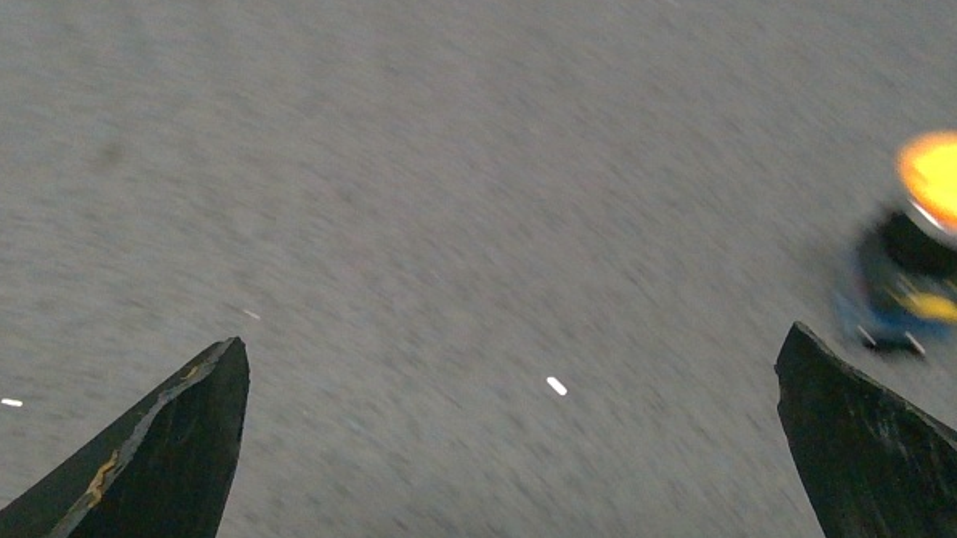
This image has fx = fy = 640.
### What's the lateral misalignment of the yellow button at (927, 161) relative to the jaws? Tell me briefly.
My estimate is 14.5 centimetres right.

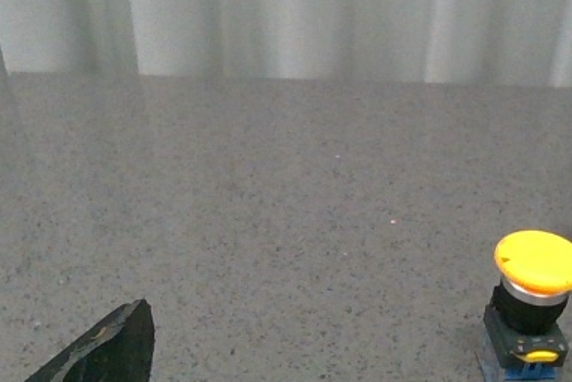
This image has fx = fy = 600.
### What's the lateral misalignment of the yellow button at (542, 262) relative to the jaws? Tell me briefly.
My estimate is 7.9 centimetres right.

